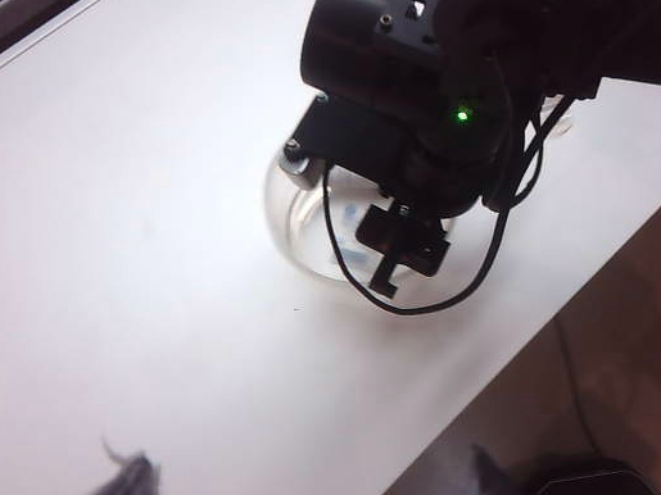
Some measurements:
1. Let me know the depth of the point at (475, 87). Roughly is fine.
Around 24 centimetres.
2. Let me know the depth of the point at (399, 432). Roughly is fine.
Around 46 centimetres.
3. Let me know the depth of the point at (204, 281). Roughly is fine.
Around 52 centimetres.
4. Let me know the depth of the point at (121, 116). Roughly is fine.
Around 58 centimetres.
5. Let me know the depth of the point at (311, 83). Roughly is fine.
Around 29 centimetres.
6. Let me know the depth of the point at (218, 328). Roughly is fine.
Around 50 centimetres.
